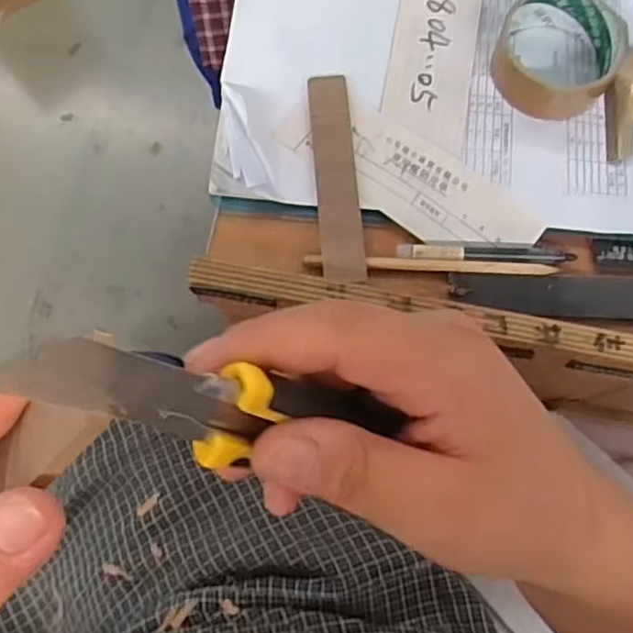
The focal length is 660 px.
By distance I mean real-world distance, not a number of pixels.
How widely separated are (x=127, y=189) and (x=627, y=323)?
52.56 inches

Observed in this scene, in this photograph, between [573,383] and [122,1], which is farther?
[122,1]

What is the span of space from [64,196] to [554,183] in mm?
1342

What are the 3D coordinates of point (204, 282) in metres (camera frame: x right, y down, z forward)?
(-0.070, -0.022, 0.414)

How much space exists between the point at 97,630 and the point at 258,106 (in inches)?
15.35

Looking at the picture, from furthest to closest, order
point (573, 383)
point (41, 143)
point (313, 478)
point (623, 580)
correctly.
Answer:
point (41, 143), point (573, 383), point (623, 580), point (313, 478)

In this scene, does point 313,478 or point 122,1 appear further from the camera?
point 122,1

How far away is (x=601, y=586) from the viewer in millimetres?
222

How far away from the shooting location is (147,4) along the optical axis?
1.583m

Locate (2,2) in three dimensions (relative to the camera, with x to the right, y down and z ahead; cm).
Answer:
(-76.8, -76.8, 159.0)

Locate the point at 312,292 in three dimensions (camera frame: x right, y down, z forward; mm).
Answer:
(-2, -15, 410)

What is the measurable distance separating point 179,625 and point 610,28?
0.494 meters

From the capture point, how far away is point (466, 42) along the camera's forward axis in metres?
0.475

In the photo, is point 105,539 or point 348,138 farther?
point 105,539

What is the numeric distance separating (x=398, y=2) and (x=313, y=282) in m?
0.236

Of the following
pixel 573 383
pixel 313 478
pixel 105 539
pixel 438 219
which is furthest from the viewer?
pixel 573 383

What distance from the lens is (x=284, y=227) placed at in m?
0.448

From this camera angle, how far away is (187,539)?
0.487 metres

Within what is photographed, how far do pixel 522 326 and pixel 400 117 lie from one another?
0.169m

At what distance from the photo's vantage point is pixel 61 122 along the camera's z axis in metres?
1.603

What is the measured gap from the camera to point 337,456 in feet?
0.612

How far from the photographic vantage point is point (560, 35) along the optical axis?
18.80 inches

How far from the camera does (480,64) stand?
47.3 cm
